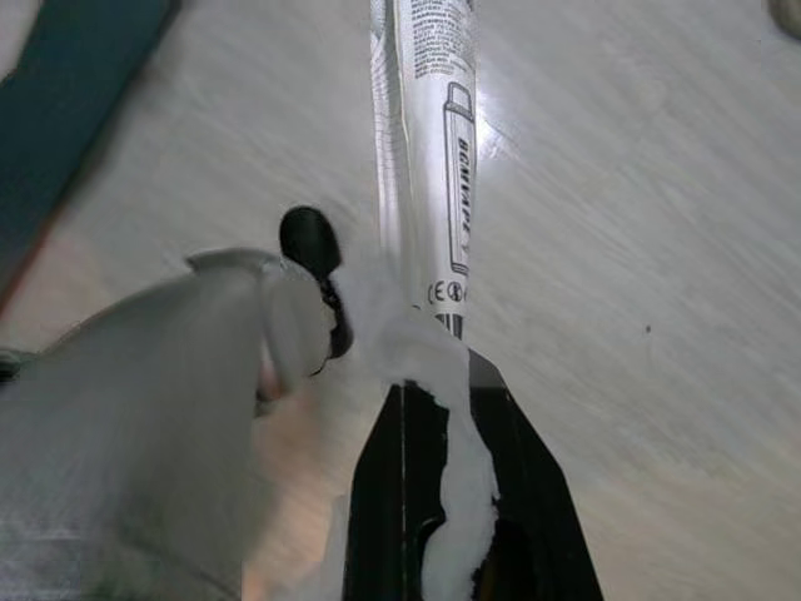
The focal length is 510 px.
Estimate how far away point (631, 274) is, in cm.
70.2
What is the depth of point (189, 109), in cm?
64.5
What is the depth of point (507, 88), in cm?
65.9
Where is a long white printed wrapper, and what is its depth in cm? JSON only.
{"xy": [421, 38], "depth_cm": 13.2}
